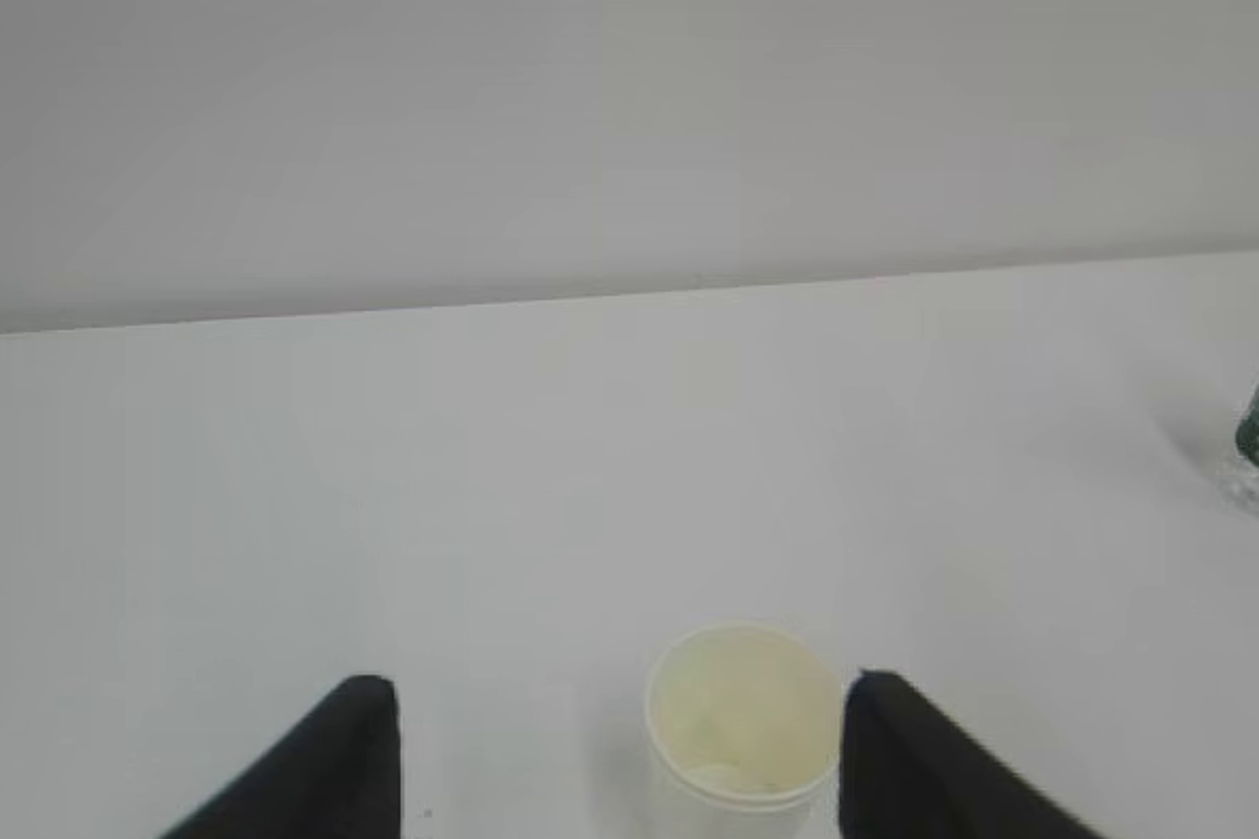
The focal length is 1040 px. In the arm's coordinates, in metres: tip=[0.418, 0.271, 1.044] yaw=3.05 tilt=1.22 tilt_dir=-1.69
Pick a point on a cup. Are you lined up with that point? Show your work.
Cup: at (742, 701)
Spot straight below the gripper: below the image
Offset right in the image ≈ 0.067 m
Offset up in the image ≈ 0.184 m
Image right, in the arm's axes = (cos(yaw), sin(yaw)) = (cos(3.05), sin(3.05)) = (-0.996, 0.091)
Image up, in the arm's axes = (-sin(yaw), cos(yaw)) = (-0.091, -0.996)
Move = offset right × image right + offset up × image up = 0.067 × (-0.996, 0.091) + 0.184 × (-0.091, -0.996) = (-0.083, -0.177) m
New position = tip + move = (0.418, 0.271) + (-0.083, -0.177) = (0.335, 0.094) m
Length of the move = √((-0.083)² + (-0.177)²) = 0.195 m
Lined up (within 0.02 m)? 0.195 ≥ 0.02, so no
